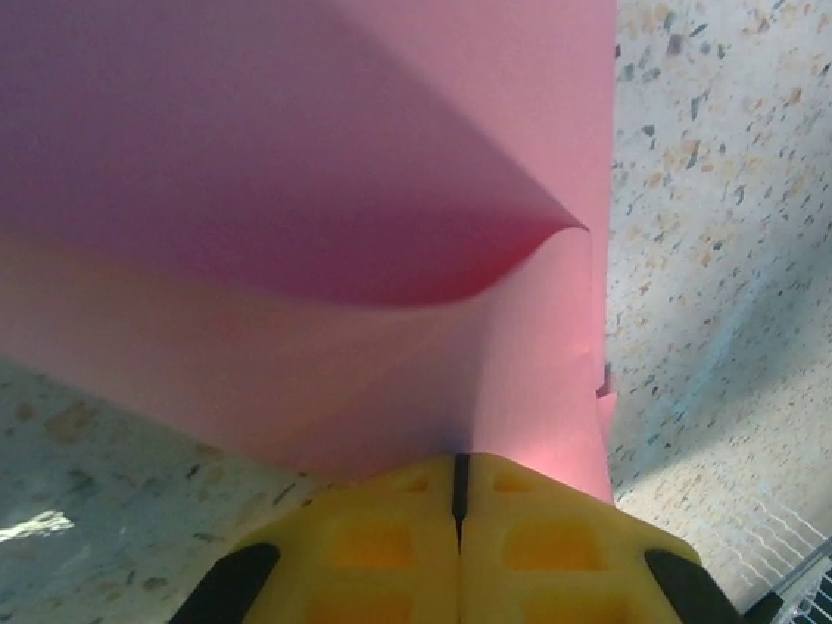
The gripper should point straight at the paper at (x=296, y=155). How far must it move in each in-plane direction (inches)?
0.6 in left, 2.3 in up
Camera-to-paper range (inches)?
2.1 in
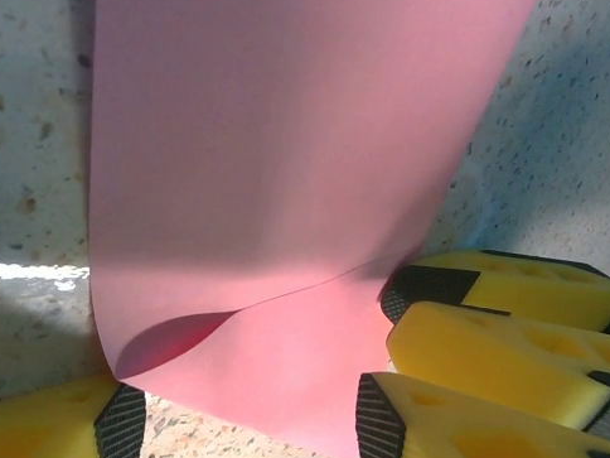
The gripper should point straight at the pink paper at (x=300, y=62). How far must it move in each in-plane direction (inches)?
0.3 in right, 2.3 in up
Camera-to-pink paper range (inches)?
3.2 in
